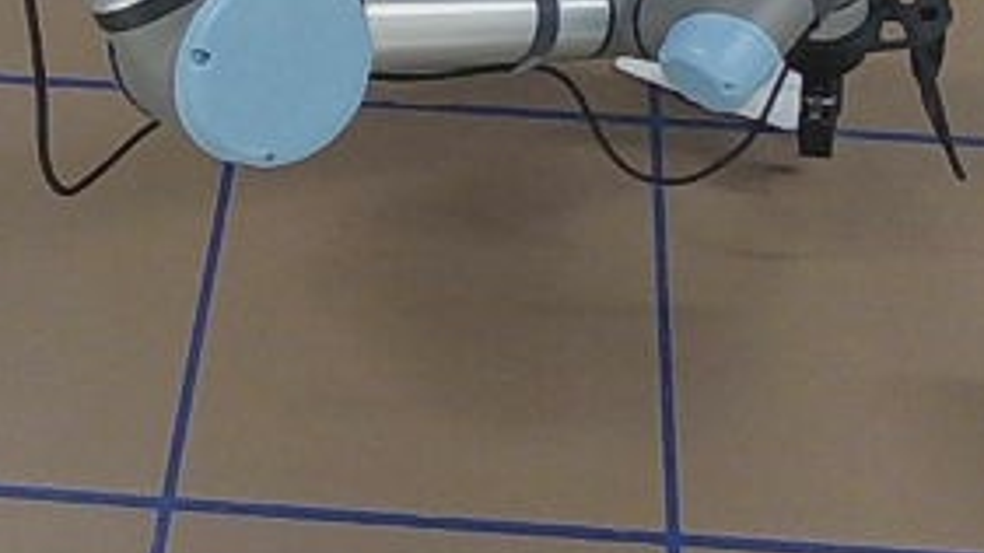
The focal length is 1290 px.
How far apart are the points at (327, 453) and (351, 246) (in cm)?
19.2
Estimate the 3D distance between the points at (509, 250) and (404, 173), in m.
0.125
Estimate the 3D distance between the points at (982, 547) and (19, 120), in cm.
91.6
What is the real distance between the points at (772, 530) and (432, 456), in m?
0.272
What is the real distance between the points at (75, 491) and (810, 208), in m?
0.687
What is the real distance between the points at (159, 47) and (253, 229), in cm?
49.4
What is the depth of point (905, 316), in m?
1.119
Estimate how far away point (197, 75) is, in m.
0.672
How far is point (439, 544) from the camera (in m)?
1.004
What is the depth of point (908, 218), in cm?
117.5
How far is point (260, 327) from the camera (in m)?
1.112
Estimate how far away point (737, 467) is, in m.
1.040
